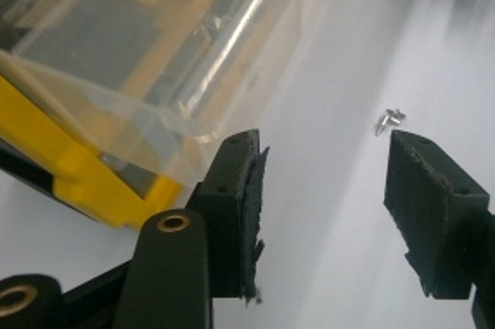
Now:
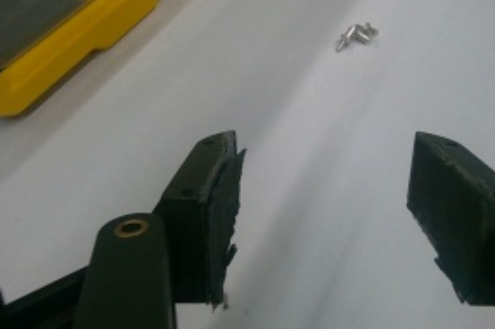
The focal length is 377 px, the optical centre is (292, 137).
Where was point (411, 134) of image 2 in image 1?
hidden
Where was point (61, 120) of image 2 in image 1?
hidden
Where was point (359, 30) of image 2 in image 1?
[391, 115]
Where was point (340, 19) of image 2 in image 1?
[375, 105]
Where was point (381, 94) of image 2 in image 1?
hidden
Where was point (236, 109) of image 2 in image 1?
[312, 197]
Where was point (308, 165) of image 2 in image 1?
[375, 235]
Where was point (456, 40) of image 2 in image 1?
[469, 110]
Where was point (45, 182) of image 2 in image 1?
hidden
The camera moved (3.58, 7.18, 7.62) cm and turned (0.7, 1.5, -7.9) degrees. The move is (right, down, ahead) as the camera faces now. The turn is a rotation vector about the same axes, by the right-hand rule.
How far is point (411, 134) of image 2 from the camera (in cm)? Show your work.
In image 1: hidden, so can't triangulate
Estimated depth: about 23.2 cm
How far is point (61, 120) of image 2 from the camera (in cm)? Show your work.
In image 1: hidden, so can't triangulate
Estimated depth: about 22.6 cm
